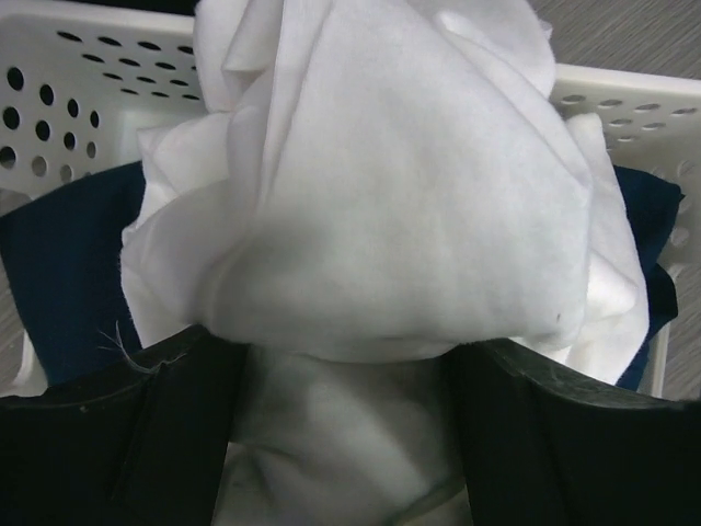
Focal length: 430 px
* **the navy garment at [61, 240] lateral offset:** 10.9 centimeters left
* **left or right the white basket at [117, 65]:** Left
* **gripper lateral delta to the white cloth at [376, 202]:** 0.8 centimeters right
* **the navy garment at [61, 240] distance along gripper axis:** 2.9 centimeters
